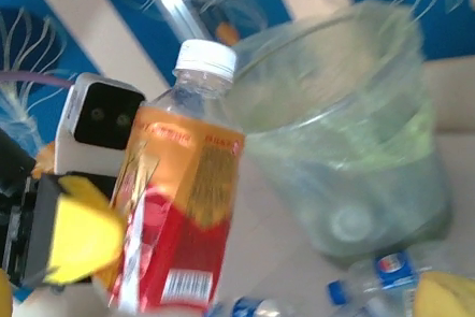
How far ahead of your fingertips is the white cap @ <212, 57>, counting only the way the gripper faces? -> 0.141 m.
